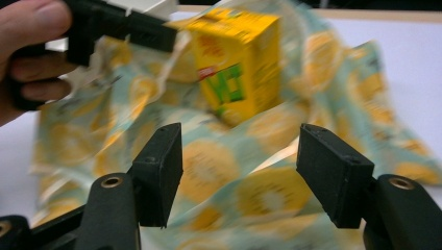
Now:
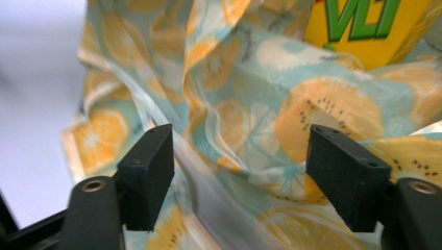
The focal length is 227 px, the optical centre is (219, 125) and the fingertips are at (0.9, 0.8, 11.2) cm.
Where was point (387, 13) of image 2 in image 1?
[240, 84]
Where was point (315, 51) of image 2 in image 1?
[199, 117]
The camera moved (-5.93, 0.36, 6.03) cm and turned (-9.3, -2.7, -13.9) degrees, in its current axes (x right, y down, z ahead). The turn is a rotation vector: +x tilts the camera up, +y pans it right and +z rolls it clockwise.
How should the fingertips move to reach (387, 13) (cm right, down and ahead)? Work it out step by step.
Same point in image 1: (240, 84)
Lens distortion: small
Corrected for the turn = (240, 84) rotated by (9.3, 2.7, 13.9) degrees = (266, 52)
Shift in x = 266 - 387 = -121 px
Pixels from centre = 266 - 219 = 47 px
Depth = (focal length · move right - pixels from centre · move ahead) / shift = (227 · (-5.93) - 47 · 6.03) / (-121) = (-1346.11 - 283.41) / (-121) = -1629.52 / (-121) = 13.5 cm
Right of the camera ≈ 10.1 cm
Down from the camera ≈ -6.8 cm
From the fingertips = (right, down, depth) - fingertips = (10.1, -6.8, 13.5) - (0.9, 0.8, 11.2) = (9.2, -7.6, 2.3) cm
If I closed now, would that point be between the fingertips? no
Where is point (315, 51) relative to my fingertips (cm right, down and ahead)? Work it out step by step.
Same point in image 1: (199, 117)
Lens distortion: small
Corrected for the turn = (199, 117) rotated by (9.3, 2.7, 13.9) degrees = (216, 77)
Shift in x = 216 - 315 = -99 px
Pixels from centre = 216 - 219 = -3 px
Depth = (focal length · move right - pixels from centre · move ahead) / shift = (227 · (-5.93) - (-3) · 6.03) / (-99) = (-1346.11 - (-18.09)) / (-99) = -1328.02 / (-99) = 13.4 cm
Right of the camera = (x - centre x) · depth / focal length = (315 - 219) · 13.4 / 227 = 5.7 cm
Down from the camera = (y - centre y) · depth / focal length = (51 - 125) · 13.4 / 227 = -4.4 cm
From the fingertips = (right, down, depth) - fingertips = (5.7, -4.4, 13.4) - (0.9, 0.8, 11.2) = (4.8, -5.2, 2.2) cm
If I closed now, would that point be between the fingertips? no
